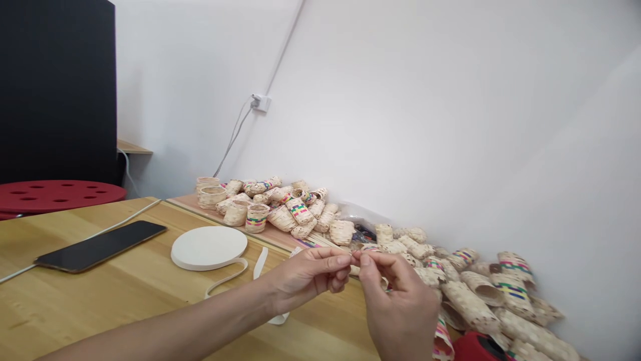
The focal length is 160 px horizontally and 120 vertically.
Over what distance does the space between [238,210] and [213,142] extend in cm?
67.7

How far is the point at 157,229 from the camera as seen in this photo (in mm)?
421

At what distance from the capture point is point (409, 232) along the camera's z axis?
2.258ft

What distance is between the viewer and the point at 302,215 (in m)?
0.550

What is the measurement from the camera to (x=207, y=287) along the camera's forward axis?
12.28 inches

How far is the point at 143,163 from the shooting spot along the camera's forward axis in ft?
3.402

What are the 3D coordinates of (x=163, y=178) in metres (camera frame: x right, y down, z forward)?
(-1.005, -0.028, 1.028)

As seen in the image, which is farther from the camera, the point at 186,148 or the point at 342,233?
the point at 186,148

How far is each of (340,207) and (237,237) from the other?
0.499 m

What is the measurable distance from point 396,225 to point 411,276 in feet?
2.309

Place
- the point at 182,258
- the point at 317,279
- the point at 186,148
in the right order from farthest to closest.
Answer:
the point at 186,148 → the point at 182,258 → the point at 317,279

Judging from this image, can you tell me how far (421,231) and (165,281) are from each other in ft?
2.720

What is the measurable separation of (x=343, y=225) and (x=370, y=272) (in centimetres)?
44.3

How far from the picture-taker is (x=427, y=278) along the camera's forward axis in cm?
42.5

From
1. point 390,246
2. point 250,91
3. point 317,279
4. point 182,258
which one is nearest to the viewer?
point 317,279

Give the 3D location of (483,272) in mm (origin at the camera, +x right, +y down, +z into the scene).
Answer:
(554, 407, 534)

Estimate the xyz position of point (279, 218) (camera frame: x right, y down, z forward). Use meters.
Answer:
(-0.138, 0.175, 0.553)

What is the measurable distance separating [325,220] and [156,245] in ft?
1.644

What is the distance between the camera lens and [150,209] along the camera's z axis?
19.44 inches

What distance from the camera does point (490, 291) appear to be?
0.457m

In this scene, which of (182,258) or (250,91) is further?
(250,91)

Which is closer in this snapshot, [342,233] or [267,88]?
[342,233]

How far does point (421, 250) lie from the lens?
576mm
